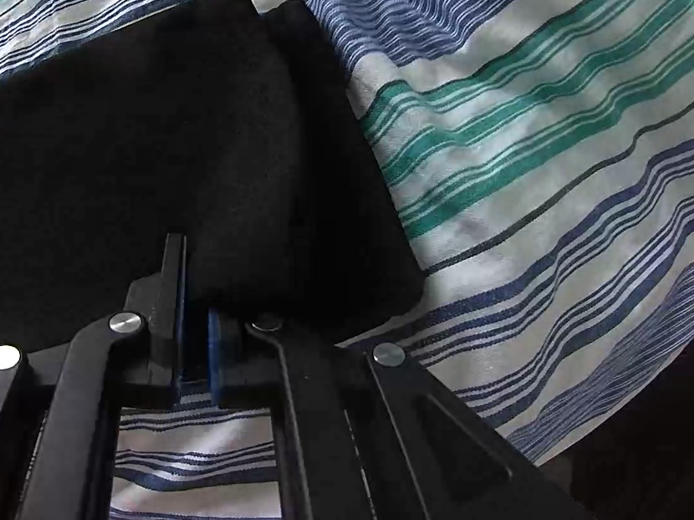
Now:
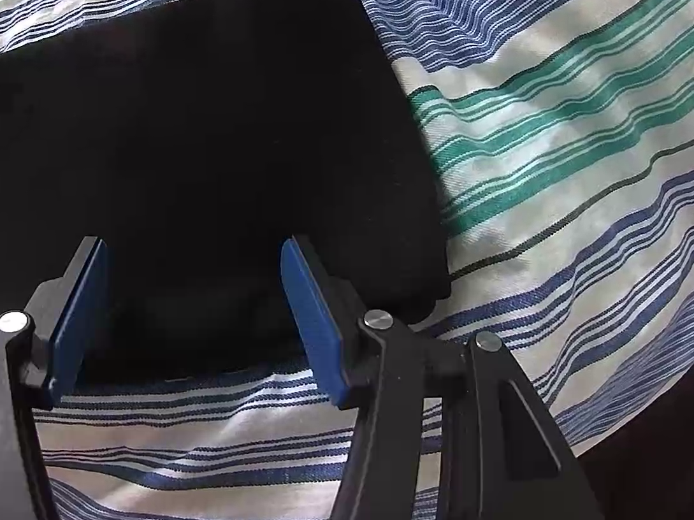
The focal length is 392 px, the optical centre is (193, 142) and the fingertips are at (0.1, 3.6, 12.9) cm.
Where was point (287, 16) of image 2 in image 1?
[249, 26]
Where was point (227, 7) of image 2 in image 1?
[197, 19]
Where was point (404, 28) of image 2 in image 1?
[371, 24]
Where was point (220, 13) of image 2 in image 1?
[192, 24]
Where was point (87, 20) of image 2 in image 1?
[62, 43]
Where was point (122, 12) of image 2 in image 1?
[94, 32]
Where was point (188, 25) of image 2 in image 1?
[164, 39]
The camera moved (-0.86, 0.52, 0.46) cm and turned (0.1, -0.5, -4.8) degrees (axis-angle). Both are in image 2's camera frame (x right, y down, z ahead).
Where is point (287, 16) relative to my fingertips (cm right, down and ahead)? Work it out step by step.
Same point in image 1: (249, 26)
Lens distortion: too large to triangulate
Estimated depth: about 14.4 cm
Right of the camera: about 3.7 cm
Down from the camera: about -4.9 cm
From the fingertips = (right, down, depth) - fingertips = (3.7, -4.9, 14.4) - (0.1, 3.6, 12.9) = (3.6, -8.5, 1.5) cm
Is that point where the fingertips would close? no
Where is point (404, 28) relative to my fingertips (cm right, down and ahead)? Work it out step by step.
Same point in image 1: (371, 24)
Lens distortion: too large to triangulate
Estimated depth: about 14.6 cm
Right of the camera: about 9.1 cm
Down from the camera: about -4.9 cm
From the fingertips = (right, down, depth) - fingertips = (9.1, -4.9, 14.6) - (0.1, 3.6, 12.9) = (9.0, -8.5, 1.7) cm
Is that point where the fingertips would close? no
